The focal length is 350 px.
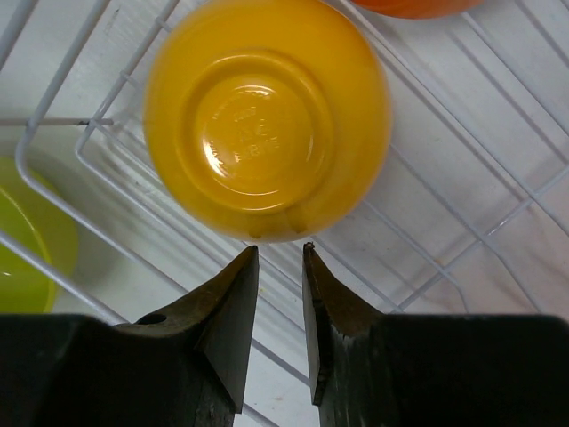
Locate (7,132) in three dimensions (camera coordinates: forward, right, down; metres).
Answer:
(0.197, -0.162, -0.045)

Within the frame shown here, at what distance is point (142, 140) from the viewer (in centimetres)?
19.5

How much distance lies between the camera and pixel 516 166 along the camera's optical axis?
19.1cm

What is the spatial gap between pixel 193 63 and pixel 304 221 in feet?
0.215

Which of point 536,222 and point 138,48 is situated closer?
point 138,48

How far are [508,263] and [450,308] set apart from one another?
4.5 centimetres

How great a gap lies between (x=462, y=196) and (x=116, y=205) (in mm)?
203

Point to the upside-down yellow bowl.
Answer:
[267, 116]

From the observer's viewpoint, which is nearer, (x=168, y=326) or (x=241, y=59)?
(x=168, y=326)

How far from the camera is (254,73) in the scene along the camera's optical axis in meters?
0.111

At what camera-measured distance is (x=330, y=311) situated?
8.1cm

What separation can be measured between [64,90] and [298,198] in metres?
0.155

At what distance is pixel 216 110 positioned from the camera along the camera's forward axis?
0.378 ft

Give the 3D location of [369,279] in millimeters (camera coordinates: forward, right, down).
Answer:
(218, 49, 43)

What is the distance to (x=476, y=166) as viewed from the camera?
0.192 metres

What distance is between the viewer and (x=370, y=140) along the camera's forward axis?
0.124m

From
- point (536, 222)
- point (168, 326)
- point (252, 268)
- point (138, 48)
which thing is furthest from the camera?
point (536, 222)

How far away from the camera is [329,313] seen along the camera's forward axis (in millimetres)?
80
